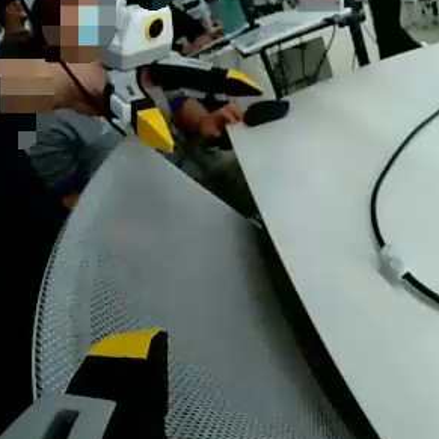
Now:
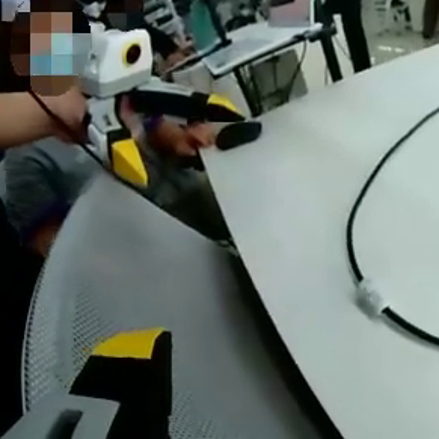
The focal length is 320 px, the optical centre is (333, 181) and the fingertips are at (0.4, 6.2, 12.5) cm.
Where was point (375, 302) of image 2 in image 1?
[396, 267]
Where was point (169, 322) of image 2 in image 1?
[191, 298]
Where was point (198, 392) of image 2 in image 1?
[220, 370]
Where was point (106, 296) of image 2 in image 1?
[127, 269]
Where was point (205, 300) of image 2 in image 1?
[231, 276]
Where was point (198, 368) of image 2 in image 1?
[222, 345]
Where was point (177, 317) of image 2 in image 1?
[201, 292]
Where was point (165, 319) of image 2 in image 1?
[188, 293]
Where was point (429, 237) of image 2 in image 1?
out of view
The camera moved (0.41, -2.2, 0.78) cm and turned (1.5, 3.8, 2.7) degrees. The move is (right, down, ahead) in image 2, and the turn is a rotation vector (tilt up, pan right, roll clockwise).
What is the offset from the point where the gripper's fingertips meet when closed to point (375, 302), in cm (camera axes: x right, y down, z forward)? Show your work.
Same point in image 1: (396, 267)
Lens distortion: too large to triangulate
Depth ~ 24.9 cm
Right of the camera ~ 3.5 cm
Down from the camera ~ 10.0 cm
From the fingertips = (right, down, depth) - fingertips = (3.5, 10.0, 24.9) - (0.4, 6.2, 12.5) = (3.1, 3.8, 12.4) cm
Is that point where the fingertips would close? no
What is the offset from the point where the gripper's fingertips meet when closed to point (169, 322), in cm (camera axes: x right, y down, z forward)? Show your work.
Same point in image 1: (191, 298)
Lens distortion: too large to triangulate
Depth ~ 23.3 cm
Right of the camera ~ -14.3 cm
Down from the camera ~ 12.2 cm
From the fingertips = (right, down, depth) - fingertips = (-14.3, 12.2, 23.3) - (0.4, 6.2, 12.5) = (-14.7, 6.0, 10.8) cm
Is that point where the fingertips would close? no
